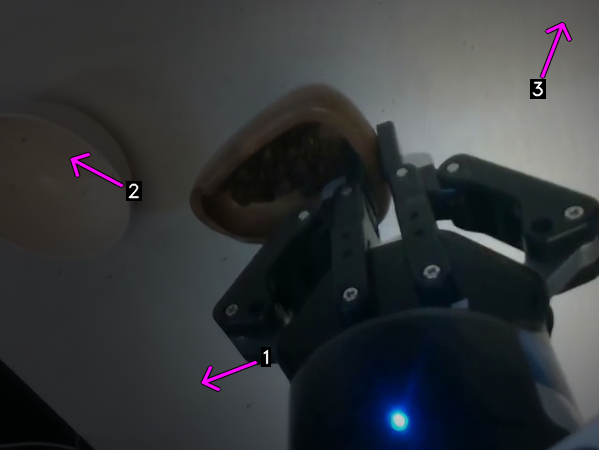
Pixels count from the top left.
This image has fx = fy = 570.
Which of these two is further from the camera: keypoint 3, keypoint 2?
keypoint 2
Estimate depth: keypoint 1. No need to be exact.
0.60 m
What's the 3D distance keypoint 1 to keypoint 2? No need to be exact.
0.29 m
